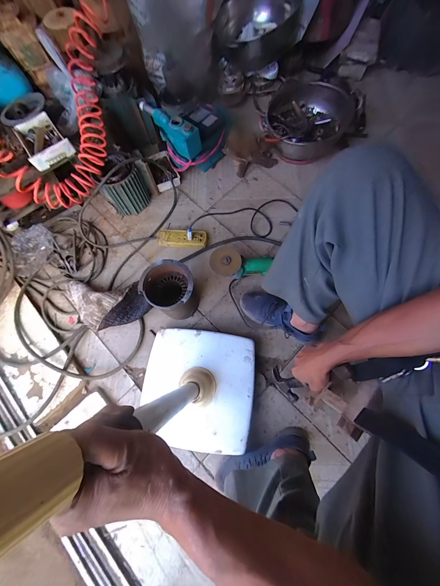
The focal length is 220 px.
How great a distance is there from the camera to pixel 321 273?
1.435ft

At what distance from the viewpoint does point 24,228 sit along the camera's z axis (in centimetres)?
87.3

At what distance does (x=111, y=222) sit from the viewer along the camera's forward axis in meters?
0.891

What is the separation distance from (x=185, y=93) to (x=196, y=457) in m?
1.370

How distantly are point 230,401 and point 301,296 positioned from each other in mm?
351

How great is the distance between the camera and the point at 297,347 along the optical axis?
2.371ft

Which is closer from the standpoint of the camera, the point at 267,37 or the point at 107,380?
the point at 107,380

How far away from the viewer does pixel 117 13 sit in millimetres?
744

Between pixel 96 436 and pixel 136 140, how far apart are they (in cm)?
112.8

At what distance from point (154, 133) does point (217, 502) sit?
116.6cm

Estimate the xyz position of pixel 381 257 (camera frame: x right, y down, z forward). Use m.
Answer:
(0.251, -0.056, 0.344)

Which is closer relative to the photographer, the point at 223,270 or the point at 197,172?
the point at 223,270

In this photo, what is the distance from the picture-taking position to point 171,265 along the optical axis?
2.043ft

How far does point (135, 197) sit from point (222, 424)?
0.826 metres

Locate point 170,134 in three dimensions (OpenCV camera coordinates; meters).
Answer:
(-0.169, -0.538, 0.747)

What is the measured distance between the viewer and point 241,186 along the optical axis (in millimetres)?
929

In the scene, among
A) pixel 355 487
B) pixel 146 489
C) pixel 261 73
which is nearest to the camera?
pixel 146 489

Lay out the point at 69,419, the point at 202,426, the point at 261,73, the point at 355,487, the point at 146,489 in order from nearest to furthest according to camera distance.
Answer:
the point at 146,489 < the point at 355,487 < the point at 202,426 < the point at 69,419 < the point at 261,73

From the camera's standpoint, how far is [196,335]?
683 mm

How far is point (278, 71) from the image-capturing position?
971mm

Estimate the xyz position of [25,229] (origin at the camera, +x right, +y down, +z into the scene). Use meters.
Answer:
(-0.737, -0.240, 0.834)

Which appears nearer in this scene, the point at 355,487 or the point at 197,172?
the point at 355,487

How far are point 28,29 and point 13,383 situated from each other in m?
1.171
